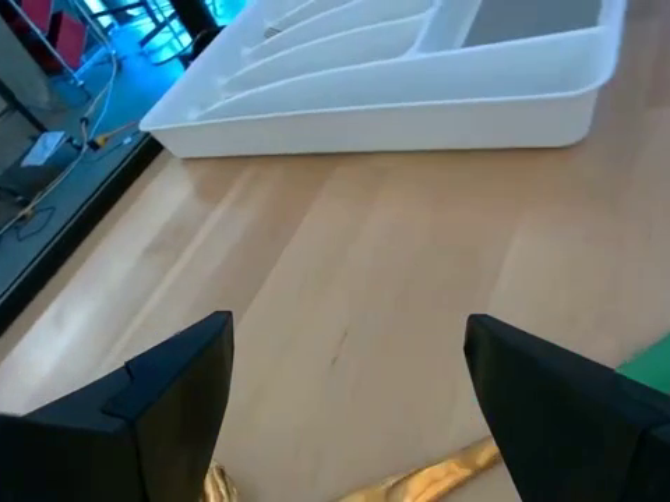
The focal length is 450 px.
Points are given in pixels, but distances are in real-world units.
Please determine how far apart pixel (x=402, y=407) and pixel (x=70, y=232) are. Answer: 37.9 cm
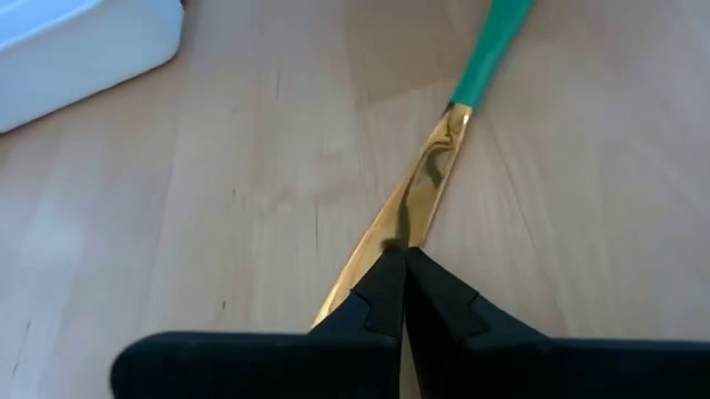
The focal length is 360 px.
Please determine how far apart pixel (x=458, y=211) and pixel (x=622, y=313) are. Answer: 4.4 cm
